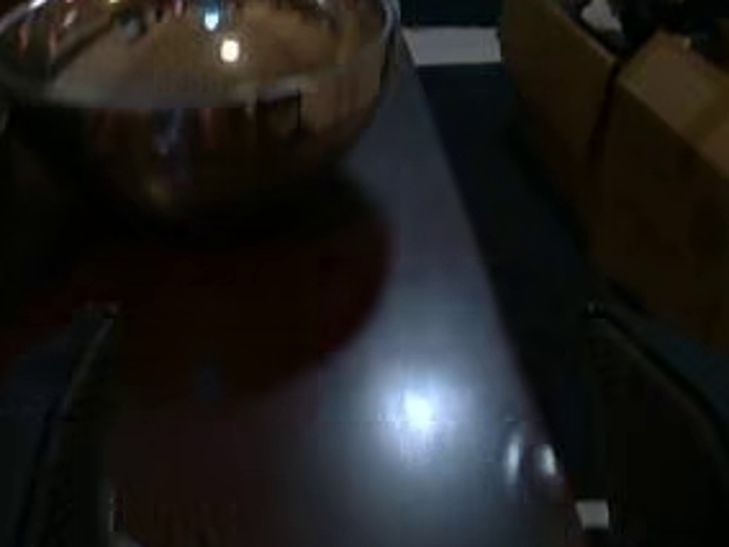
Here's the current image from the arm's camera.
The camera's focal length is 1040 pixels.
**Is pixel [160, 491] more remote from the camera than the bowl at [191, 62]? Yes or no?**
No

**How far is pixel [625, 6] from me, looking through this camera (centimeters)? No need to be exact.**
141 centimeters

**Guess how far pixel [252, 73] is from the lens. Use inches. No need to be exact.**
18 inches

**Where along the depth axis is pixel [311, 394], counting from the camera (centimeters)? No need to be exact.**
33 centimeters

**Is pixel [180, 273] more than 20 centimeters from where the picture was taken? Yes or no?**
Yes

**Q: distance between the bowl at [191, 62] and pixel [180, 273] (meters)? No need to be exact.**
0.13 meters

